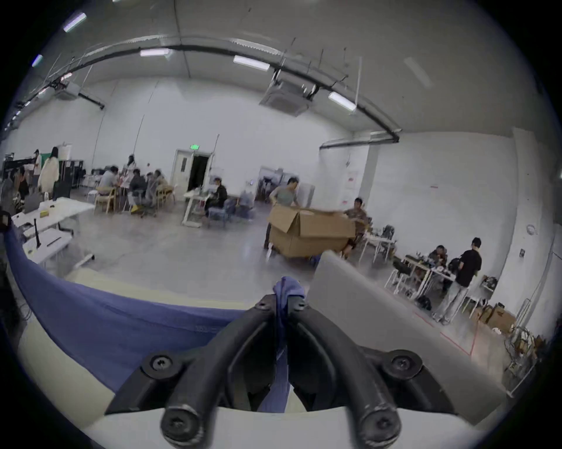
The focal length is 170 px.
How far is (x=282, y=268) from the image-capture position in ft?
9.23

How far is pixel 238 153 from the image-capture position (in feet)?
20.06

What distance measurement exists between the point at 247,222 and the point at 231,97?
16.819 ft

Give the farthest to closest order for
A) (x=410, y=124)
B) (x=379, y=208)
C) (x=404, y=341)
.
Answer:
1. (x=379, y=208)
2. (x=410, y=124)
3. (x=404, y=341)

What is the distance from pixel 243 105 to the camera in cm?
550.0

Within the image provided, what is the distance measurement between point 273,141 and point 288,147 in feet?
2.33

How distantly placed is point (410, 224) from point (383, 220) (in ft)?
4.16

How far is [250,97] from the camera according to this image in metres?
5.48

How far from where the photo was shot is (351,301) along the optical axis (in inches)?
30.40

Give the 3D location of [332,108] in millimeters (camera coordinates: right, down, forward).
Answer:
(2184, -4940, 5702)

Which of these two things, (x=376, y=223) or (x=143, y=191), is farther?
(x=376, y=223)

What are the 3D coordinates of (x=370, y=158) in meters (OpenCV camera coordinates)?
(4.159, -3.062, 6.642)

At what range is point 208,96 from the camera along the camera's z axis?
4896mm

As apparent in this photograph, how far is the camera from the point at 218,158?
19.307 ft

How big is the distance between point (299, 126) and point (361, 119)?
9.206 ft

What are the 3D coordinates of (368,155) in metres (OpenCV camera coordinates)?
(4.007, -3.205, 6.562)

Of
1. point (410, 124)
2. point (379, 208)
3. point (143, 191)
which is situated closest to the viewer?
point (143, 191)

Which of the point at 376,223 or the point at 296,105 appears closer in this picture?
the point at 296,105

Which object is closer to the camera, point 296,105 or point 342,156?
point 296,105

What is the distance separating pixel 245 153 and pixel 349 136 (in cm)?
549.6

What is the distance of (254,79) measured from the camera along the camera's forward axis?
474.6 centimetres

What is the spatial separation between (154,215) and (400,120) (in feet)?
28.62

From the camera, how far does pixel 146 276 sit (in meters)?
1.52
